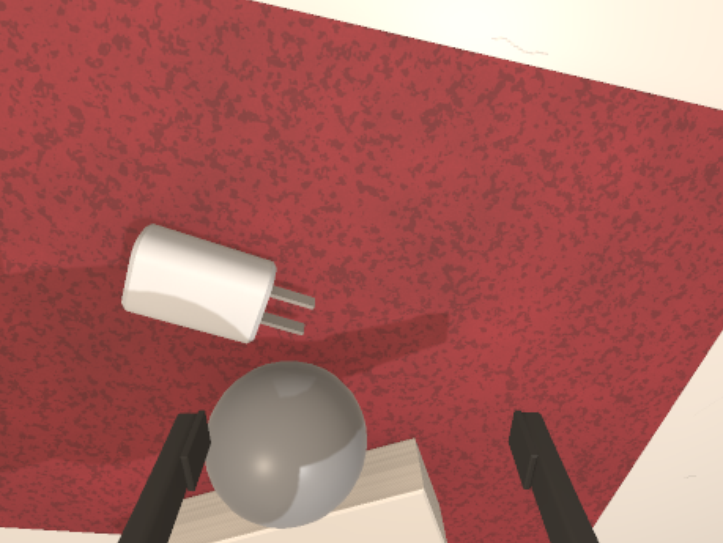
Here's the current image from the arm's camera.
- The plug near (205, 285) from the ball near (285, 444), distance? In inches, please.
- 2.4 in.
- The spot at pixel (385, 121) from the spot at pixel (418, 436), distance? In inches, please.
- 6.0 in.
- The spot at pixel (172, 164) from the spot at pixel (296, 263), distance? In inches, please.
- 2.2 in.
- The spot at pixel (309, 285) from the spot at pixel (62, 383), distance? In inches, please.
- 4.6 in.
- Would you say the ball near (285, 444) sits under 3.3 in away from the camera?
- Nope.
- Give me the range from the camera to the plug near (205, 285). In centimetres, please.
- 18.0 cm.
